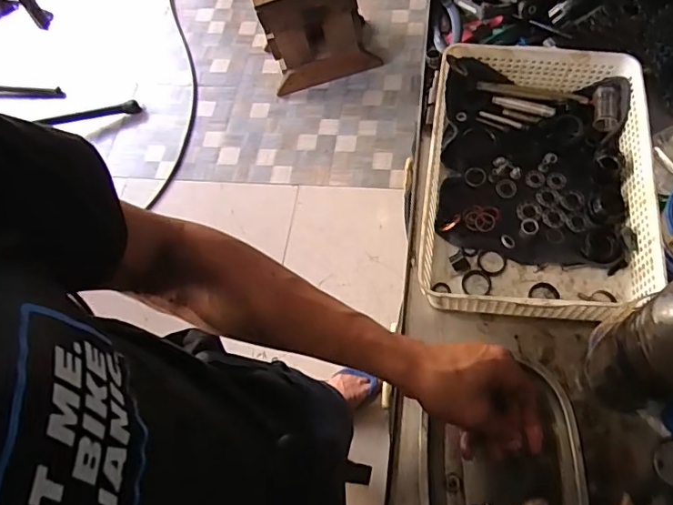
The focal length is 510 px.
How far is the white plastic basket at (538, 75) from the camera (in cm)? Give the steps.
Edges: (540, 48), (540, 319)
Physical size ≈ 32.6 cm
Size in the image = 319 - 48 = 271 px
Depth = focal length * physical size / size in the image = 510 * 32.6 / 271 = 61.4 cm
